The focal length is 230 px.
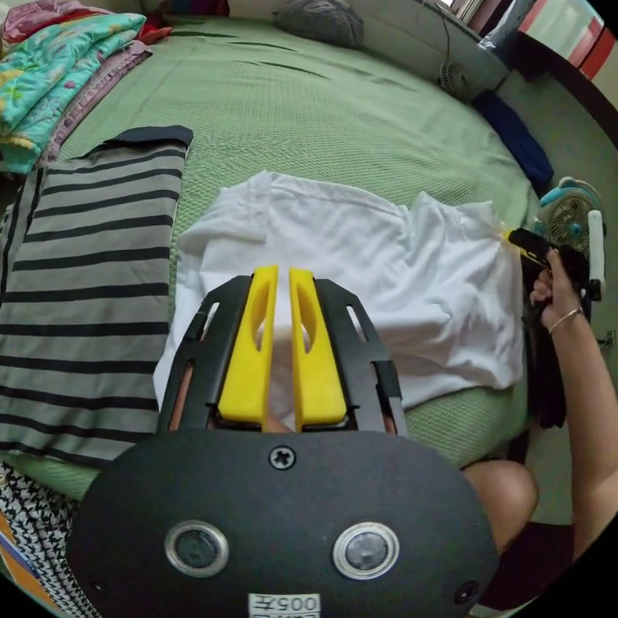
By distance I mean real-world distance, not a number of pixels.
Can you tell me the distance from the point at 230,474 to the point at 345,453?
0.029 metres

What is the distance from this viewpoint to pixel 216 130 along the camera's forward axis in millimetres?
281

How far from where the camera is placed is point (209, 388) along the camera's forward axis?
2.68 inches

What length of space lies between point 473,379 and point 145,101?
80.8cm

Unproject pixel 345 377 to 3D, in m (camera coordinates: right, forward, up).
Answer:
(0.013, 0.077, -0.023)

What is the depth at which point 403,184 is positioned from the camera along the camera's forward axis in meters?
0.372

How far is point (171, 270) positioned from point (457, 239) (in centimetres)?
46.5

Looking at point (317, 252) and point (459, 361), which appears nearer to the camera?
point (317, 252)

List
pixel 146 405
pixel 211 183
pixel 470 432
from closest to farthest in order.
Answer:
pixel 146 405 → pixel 211 183 → pixel 470 432

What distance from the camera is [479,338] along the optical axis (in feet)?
1.116

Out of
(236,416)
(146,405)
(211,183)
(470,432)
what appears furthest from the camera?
(470,432)

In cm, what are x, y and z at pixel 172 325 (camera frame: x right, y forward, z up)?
(-13.1, 19.8, -1.9)

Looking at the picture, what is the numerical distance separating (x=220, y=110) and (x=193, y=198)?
23.2 centimetres

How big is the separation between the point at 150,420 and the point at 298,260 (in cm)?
23.6

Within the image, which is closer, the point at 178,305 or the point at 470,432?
the point at 178,305

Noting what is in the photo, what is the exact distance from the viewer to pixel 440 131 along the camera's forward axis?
536 mm

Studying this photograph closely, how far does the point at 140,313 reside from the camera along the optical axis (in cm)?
18.5

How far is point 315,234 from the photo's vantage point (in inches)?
10.84

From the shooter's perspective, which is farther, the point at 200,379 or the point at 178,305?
the point at 178,305

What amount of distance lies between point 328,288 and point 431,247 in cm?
31.9

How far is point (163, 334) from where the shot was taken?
19.0cm

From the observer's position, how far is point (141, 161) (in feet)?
0.689

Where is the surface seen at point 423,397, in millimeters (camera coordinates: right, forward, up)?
(158, 287, -123)
